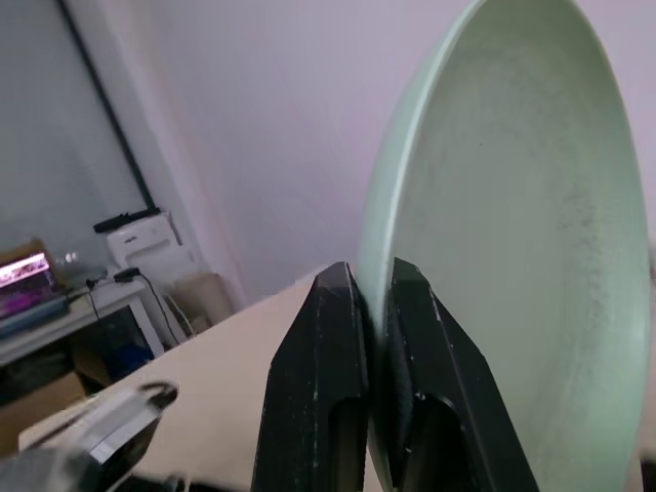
(1) Need depth of the surface at (436, 192) from the camera.
Solution: Approx. 115 mm
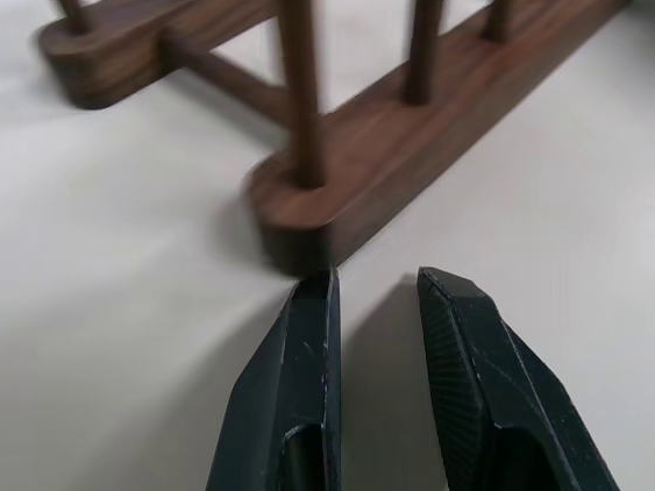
(2) Need depth of the surface at (273, 218) from the camera.
Solution: Approx. 97 mm
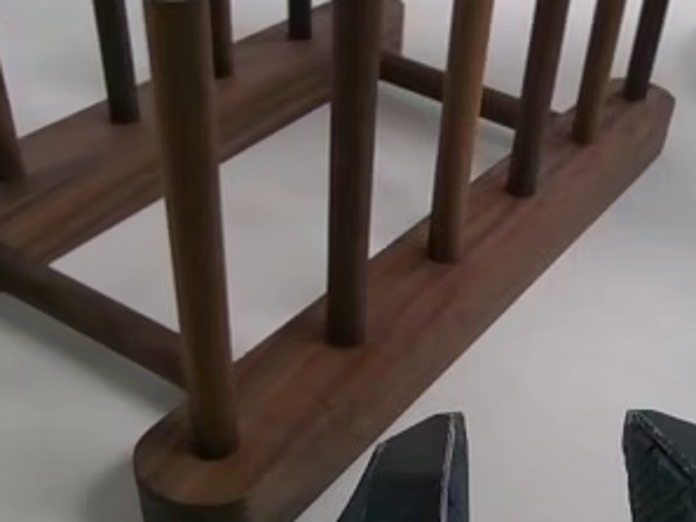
(3) Need depth of the surface at (587, 305) from the camera.
Solution: Approx. 235 mm
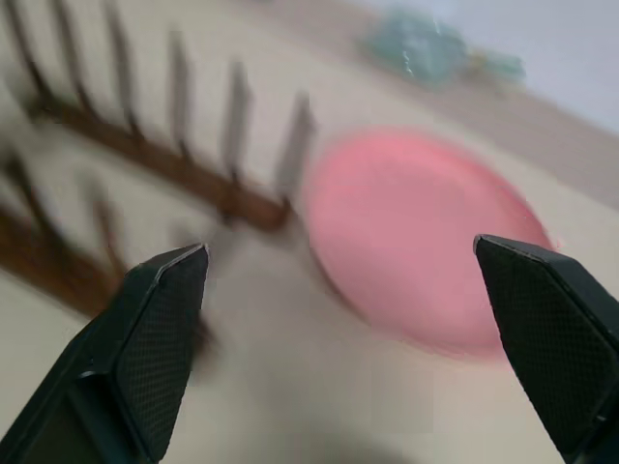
(4) Need depth of the surface at (143, 341) from the camera.
Solution: Approx. 66 mm
